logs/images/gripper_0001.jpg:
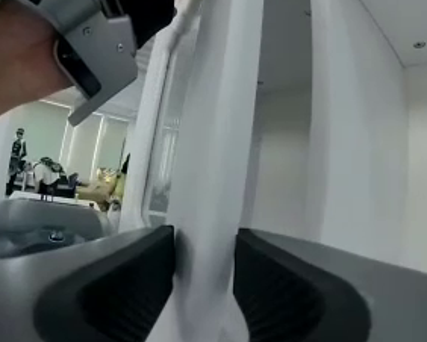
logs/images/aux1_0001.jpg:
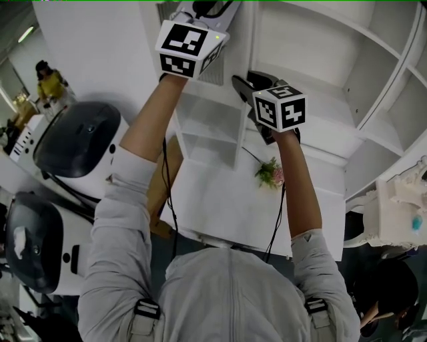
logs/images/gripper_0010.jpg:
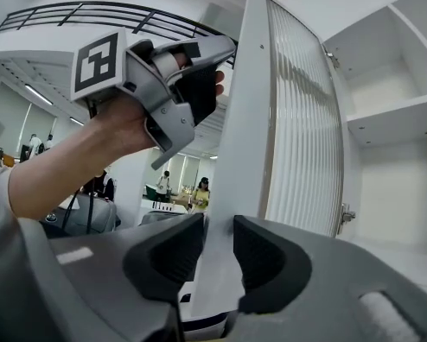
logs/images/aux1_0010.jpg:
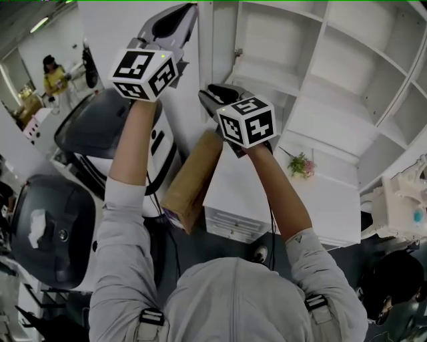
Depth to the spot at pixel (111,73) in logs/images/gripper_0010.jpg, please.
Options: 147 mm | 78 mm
78 mm
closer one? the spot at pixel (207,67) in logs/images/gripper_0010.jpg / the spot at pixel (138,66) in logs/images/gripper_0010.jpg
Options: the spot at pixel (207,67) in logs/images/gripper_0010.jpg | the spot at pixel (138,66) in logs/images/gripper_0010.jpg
the spot at pixel (138,66) in logs/images/gripper_0010.jpg
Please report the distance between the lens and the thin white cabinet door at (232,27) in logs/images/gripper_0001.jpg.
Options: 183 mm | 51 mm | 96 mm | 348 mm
96 mm
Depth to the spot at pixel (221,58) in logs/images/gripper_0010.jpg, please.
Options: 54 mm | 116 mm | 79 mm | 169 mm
116 mm
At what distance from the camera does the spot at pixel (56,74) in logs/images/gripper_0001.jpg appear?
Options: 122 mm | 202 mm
122 mm
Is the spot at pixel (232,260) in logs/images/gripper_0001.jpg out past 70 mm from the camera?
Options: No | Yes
Yes
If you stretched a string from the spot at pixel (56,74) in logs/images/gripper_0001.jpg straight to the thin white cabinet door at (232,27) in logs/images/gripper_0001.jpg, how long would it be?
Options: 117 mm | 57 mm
117 mm
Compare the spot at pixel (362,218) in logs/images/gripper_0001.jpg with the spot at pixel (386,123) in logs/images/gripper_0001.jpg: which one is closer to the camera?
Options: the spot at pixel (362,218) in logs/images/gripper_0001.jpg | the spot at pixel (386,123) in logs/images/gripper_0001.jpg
the spot at pixel (362,218) in logs/images/gripper_0001.jpg
